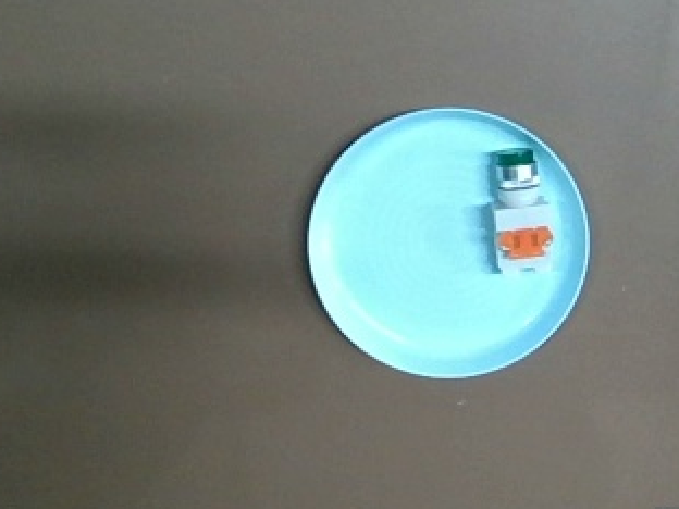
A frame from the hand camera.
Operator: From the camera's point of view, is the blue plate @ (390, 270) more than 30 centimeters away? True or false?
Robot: True
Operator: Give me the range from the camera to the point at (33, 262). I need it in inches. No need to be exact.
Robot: 24 inches, roughly.
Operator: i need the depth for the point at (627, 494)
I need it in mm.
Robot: 604 millimeters or so.
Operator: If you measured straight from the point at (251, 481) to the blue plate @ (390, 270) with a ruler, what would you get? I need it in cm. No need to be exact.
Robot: About 19 centimeters.
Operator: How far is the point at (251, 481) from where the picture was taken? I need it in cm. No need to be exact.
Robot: I'd say 63 centimeters.
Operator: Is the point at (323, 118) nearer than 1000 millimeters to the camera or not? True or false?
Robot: True
